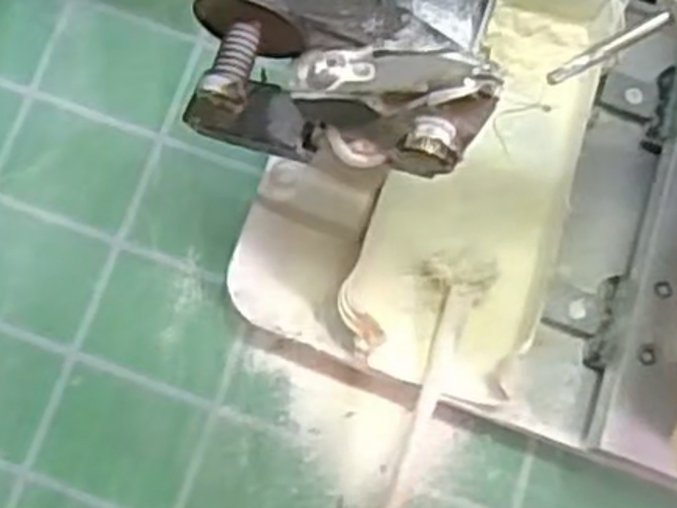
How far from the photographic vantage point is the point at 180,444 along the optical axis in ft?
0.976

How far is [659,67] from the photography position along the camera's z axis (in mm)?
322

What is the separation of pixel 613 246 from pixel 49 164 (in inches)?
7.17

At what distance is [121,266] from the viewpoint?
308 millimetres

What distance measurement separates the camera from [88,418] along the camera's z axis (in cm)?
29.6

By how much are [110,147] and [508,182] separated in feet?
0.424

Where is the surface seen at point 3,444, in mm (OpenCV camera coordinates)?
(-103, 59, 290)

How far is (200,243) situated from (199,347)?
0.111 ft

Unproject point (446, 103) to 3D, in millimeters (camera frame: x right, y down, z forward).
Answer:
(19, -28, 179)

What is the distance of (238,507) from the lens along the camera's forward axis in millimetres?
298

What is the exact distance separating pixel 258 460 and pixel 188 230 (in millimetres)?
75

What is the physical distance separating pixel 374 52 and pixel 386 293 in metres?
0.117

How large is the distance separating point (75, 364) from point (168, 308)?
0.034m

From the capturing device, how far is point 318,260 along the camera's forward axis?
0.296 meters

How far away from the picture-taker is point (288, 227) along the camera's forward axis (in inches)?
11.72

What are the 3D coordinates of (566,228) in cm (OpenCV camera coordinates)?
(6.9, -0.8, 30.9)

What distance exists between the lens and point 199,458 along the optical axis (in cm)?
29.8

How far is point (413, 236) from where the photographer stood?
0.302 metres
